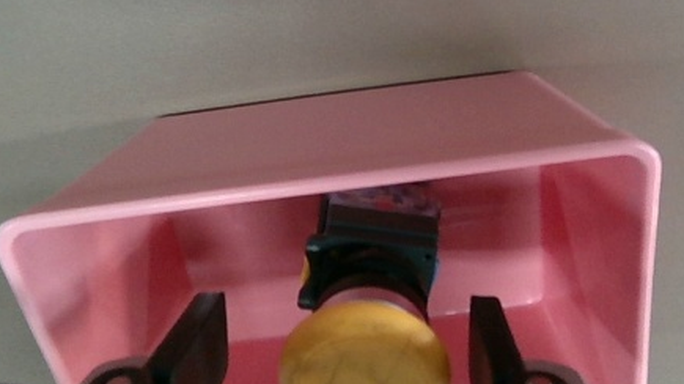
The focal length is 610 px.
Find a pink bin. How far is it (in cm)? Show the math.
Pixel: (205, 203)
Edge pixels: (32, 329), (653, 253)
Apparent size = sqrt((653 - 32)**2 + (329 - 253)**2) = 626 px
Real size ~ 14.3 cm
Depth = focal length * real size / apparent size = 610 * 14.3 / 626 = 13.9 cm
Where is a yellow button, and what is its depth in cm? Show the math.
Pixel: (365, 372)
Edge pixels: (280, 375), (448, 375)
Apparent size = 448 - 280 = 168 px
Real size ~ 3.7 cm
Depth = focal length * real size / apparent size = 610 * 3.7 / 168 = 13.4 cm
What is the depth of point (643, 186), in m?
0.13
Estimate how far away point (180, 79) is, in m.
0.19
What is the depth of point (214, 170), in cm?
14.1
